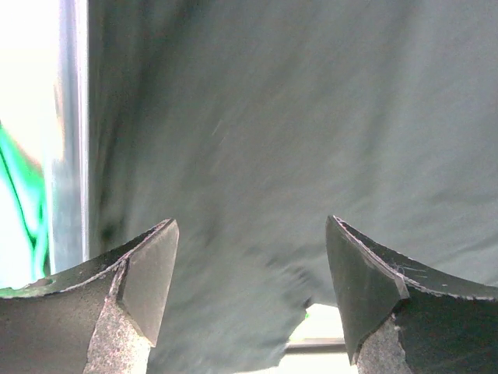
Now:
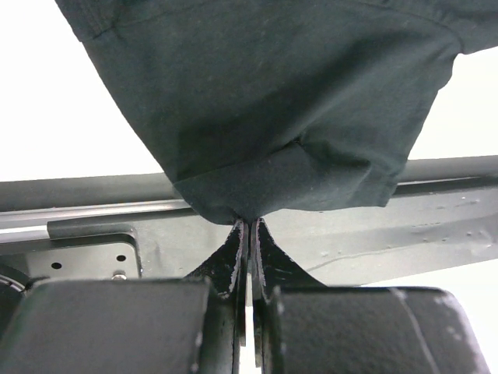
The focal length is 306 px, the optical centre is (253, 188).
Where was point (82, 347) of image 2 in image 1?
on the gripper
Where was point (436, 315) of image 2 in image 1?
on the gripper
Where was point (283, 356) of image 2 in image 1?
on the gripper
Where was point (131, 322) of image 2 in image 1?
on the gripper
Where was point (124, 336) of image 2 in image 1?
on the gripper
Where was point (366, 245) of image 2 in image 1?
out of view
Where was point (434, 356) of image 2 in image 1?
on the gripper
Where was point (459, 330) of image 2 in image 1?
on the gripper
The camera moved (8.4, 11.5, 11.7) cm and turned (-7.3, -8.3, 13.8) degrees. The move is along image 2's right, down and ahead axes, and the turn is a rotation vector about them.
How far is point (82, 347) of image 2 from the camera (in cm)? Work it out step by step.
Match in image 1: it moves with the camera, so can't triangulate
Estimated depth ≈ 3.0 cm
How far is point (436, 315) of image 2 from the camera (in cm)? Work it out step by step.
Match in image 1: it moves with the camera, so can't triangulate
Estimated depth ≈ 3.1 cm
